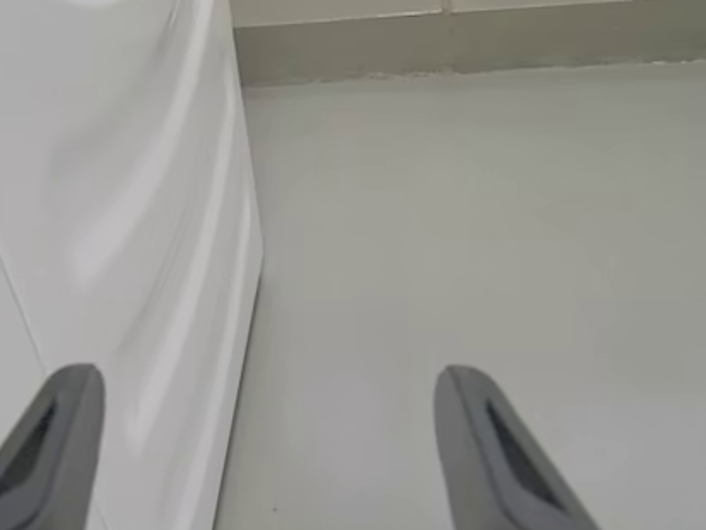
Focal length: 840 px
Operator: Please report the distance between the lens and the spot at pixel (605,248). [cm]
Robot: ~75.5cm.
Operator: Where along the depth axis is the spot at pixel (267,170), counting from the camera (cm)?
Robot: ~89.6cm.
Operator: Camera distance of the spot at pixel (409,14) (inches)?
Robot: ~39.4in.
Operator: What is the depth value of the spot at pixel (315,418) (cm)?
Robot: ~61.1cm.
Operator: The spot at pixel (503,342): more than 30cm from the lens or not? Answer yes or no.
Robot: Yes.
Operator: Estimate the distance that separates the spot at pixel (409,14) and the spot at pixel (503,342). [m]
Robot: ~0.485m.
